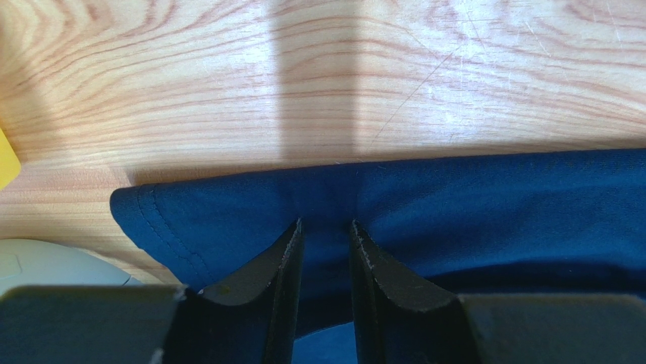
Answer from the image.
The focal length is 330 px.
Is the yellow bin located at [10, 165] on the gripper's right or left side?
left
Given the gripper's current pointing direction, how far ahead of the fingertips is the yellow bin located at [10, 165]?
0.4 inches
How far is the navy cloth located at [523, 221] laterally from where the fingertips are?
3.3 inches to the right
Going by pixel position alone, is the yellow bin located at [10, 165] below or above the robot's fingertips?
above
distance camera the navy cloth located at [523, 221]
5.4 inches
